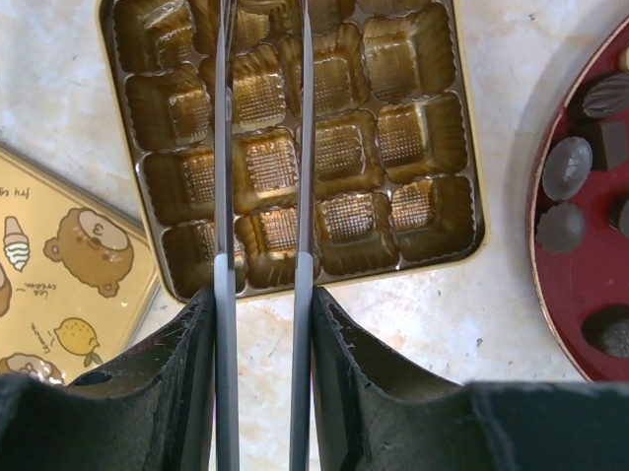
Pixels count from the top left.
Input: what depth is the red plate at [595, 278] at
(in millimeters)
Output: 268 millimeters.
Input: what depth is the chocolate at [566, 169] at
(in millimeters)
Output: 243 millimeters.
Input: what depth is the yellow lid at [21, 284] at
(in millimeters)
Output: 305 millimeters.
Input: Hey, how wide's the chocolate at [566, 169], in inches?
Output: 1.0 inches.
